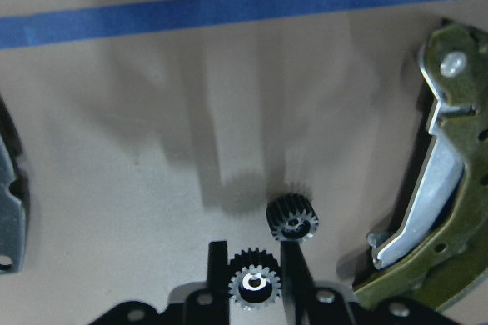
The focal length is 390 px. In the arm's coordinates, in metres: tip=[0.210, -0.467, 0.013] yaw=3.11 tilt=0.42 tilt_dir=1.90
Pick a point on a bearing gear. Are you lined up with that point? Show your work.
Bearing gear: at (252, 285)
Spot straight below the gripper: (253, 265)
Gap right in the picture ≈ -0.002 m
Gap up in the picture ≈ -0.004 m
Picture right, in the arm's axes = (cos(yaw), sin(yaw)) = (cos(3.11), sin(3.11)) = (-1.000, 0.032)
Picture up, in the arm's axes = (-sin(yaw), cos(yaw)) = (-0.032, -1.000)
Move = gap right · picture right + gap up · picture up = -0.002 · (-1.000, 0.032) + (-0.004) · (-0.032, -1.000) = (0.002, 0.004) m
Goal = tip + move = (0.210, -0.467) + (0.002, 0.004) = (0.212, -0.463) m
Length of the move = √(0.002² + 0.004²) = 0.004 m
Lined up (within 0.02 m)? 0.004 < 0.02, so yes
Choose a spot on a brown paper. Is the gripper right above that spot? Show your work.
Brown paper: at (163, 91)
Spot straight below the gripper: (253, 265)
Gap right in the picture ≈ -0.029 m
Gap up in the picture ≈ 0.073 m
Picture right, in the arm's axes = (cos(yaw), sin(yaw)) = (cos(3.11), sin(3.11)) = (-1.000, 0.032)
Picture up, in the arm's axes = (-sin(yaw), cos(yaw)) = (-0.032, -1.000)
Move = gap right · picture right + gap up · picture up = -0.029 · (-1.000, 0.032) + 0.073 · (-0.032, -1.000) = (0.027, -0.074) m
Goal = tip + move = (0.210, -0.467) + (0.027, -0.074) = (0.237, -0.541) m
Length of the move = √(0.027² + (-0.074)²) = 0.079 m
Lined up (within 0.02 m)? 0.079 ≥ 0.02, so no
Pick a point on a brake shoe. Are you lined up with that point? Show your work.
Brake shoe: at (446, 175)
Spot straight below the gripper: (253, 265)
Gap right in the picture ≈ 0.086 m
Gap up in the picture ≈ 0.028 m
Picture right, in the arm's axes = (cos(yaw), sin(yaw)) = (cos(3.11), sin(3.11)) = (-1.000, 0.032)
Picture up, in the arm's axes = (-sin(yaw), cos(yaw)) = (-0.032, -1.000)
Move = gap right · picture right + gap up · picture up = 0.086 · (-1.000, 0.032) + 0.028 · (-0.032, -1.000) = (-0.087, -0.025) m
Goal = tip + move = (0.210, -0.467) + (-0.087, -0.025) = (0.123, -0.492) m
Length of the move = √((-0.087)² + (-0.025)²) = 0.091 m
Lined up (within 0.02 m)? 0.091 ≥ 0.02, so no
